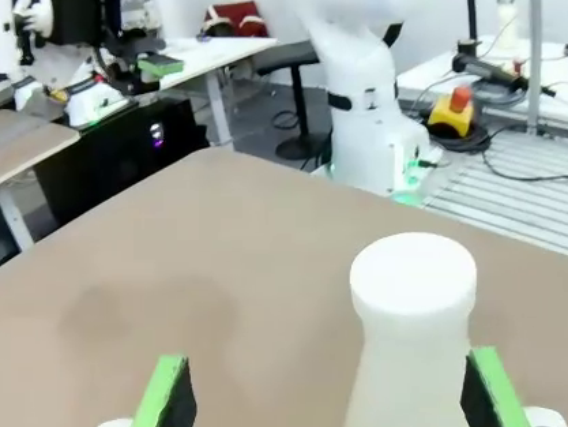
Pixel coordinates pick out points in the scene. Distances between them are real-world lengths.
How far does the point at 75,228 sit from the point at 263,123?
9.127 feet

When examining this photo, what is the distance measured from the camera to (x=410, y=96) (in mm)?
1139

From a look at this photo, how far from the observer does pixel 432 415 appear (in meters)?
0.193

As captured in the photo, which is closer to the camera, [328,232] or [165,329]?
[165,329]

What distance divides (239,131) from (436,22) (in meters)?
1.478

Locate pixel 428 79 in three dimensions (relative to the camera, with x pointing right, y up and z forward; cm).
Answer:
(35.3, 33.3, 115.5)

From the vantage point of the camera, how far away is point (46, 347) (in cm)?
45.6

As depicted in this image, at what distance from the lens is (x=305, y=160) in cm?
270.2

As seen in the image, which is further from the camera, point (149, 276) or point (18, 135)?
point (18, 135)

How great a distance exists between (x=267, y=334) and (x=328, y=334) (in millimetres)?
54

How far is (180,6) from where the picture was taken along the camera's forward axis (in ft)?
13.707

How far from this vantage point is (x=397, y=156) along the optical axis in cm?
78.1

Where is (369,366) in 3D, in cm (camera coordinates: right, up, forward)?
(3.6, -6.6, 20.3)

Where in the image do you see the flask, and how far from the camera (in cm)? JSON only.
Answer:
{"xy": [412, 397], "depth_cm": 19.0}

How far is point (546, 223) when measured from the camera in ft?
2.225

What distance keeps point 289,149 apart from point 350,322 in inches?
98.01

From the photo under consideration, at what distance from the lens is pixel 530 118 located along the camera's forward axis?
0.903m

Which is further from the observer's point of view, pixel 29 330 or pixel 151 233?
pixel 151 233
